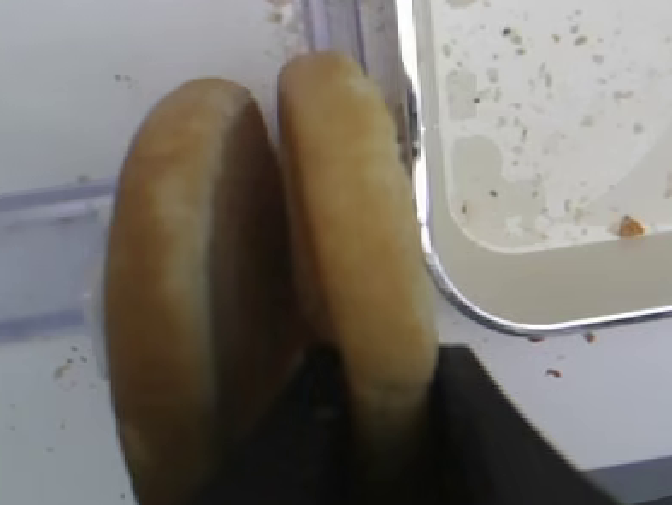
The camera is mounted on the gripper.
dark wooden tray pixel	Not in the image
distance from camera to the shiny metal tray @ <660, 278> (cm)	20
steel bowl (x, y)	Not visible
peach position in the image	No peach visible
